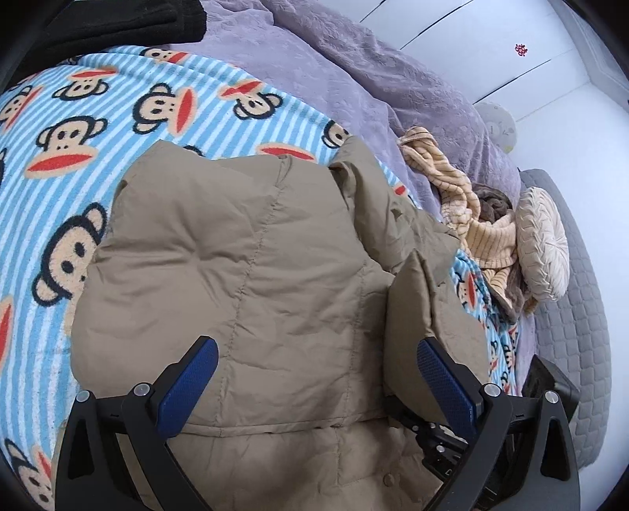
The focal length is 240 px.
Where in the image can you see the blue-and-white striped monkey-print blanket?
(79,130)

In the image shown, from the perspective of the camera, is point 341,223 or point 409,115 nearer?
point 341,223

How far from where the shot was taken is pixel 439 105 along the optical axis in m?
0.49

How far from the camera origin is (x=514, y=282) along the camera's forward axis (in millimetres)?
501

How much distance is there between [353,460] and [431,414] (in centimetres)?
7.4

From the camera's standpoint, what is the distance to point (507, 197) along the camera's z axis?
61.2 cm

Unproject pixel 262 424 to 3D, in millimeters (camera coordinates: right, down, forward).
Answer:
(-33, 94, 122)

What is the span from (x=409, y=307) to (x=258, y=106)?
27.3cm

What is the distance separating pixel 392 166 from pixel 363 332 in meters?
0.37

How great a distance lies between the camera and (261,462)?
11.5 centimetres

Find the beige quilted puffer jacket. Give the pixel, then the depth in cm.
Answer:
(244, 275), 14.6 cm

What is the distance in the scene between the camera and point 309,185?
0.20 meters

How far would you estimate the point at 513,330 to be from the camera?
1.655 feet

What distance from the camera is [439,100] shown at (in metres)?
0.48

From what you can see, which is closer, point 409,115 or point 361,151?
point 361,151

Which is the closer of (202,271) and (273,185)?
(202,271)

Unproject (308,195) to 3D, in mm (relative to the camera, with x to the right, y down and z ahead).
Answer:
(-7, -62, 198)

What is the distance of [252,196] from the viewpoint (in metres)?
0.15

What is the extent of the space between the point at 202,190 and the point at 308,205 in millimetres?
89
